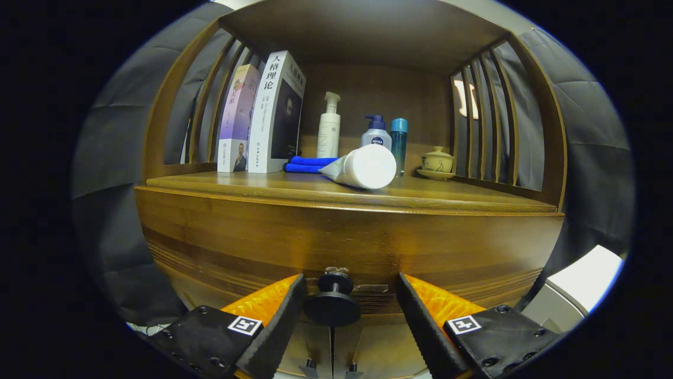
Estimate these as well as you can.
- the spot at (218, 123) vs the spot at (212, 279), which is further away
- The spot at (218, 123)
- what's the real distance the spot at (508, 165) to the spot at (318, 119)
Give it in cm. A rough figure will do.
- Approximately 44 centimetres
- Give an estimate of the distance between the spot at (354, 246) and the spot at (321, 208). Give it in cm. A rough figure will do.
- Approximately 4 centimetres
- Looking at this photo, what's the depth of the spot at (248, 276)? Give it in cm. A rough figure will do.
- Approximately 15 centimetres
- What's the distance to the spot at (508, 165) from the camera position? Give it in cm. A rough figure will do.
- Approximately 23 centimetres
